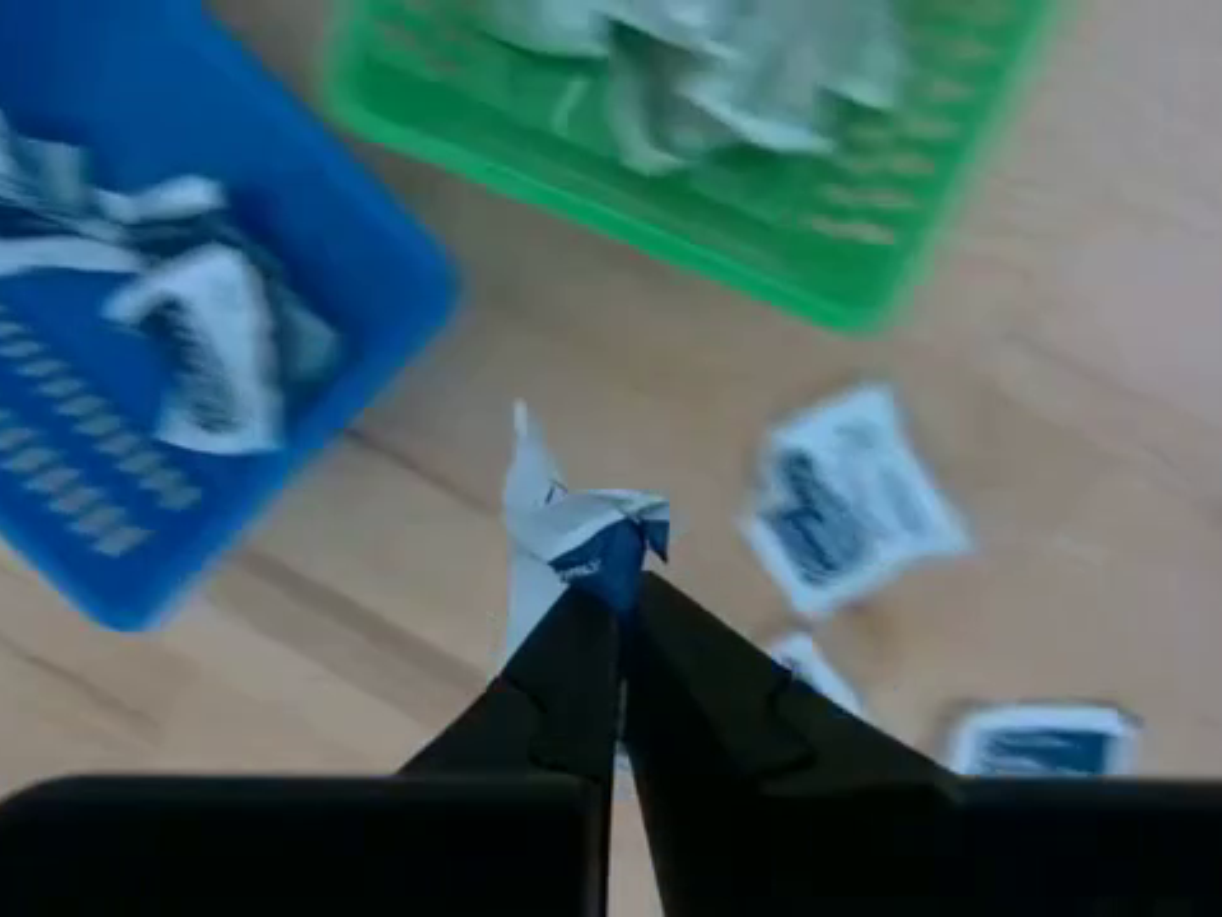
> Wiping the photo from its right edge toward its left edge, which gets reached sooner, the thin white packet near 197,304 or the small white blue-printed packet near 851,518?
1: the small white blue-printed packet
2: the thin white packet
1
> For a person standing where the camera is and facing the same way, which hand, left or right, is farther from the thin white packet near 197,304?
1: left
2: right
2
